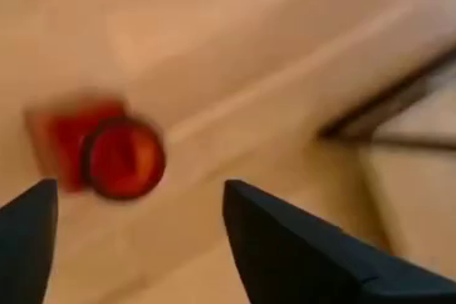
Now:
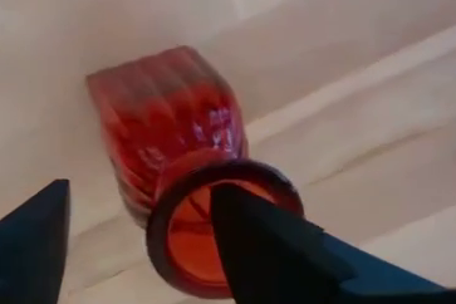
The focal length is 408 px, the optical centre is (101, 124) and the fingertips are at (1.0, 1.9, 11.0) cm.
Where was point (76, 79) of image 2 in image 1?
[15, 117]
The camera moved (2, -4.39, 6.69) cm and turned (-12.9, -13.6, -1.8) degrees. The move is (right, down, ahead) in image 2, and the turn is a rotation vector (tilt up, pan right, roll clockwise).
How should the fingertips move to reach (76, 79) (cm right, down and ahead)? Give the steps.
Same point in image 1: (15, 117)
Lens distortion: small
Without the rotation = (15, 117) rotated by (12.9, 13.6, 1.8) degrees = (114, 23)
Shift in y = 23 − 79 = -56 px
Pixels from centre = 23 − 124 = -101 px
Depth = (focal length × move down − pixels from centre × move ahead) / shift = (408 × (-4.39) − (-101) × 6.69) / (-56) = (-1791.12 − (-675.69)) / (-56) = -1115.43 / (-56) = 19.9 cm
Right of the camera = (x − centre x) × depth / focal length = (76 − 101) × 19.9 / 408 = -1.2 cm
Down from the camera = (y − centre y) × depth / focal length = (79 − 124) × 19.9 / 408 = -2.2 cm
Offset = (right, down, depth) − fingertips = (-1.2, -2.2, 19.9) − (1.0, 1.9, 11.0) = (-2.2, -4.1, 8.9) cm
Between the fingers? no
